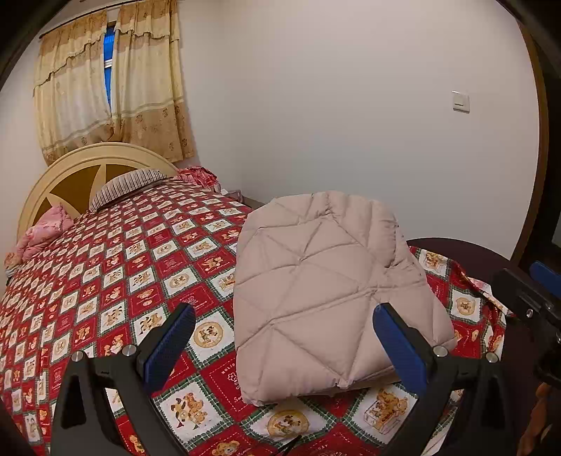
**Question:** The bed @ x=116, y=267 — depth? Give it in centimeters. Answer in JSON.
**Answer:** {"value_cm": 54.9}

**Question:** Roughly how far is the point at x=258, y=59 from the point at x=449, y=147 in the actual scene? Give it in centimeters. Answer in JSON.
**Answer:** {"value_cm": 146.0}

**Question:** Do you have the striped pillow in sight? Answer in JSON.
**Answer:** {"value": true}

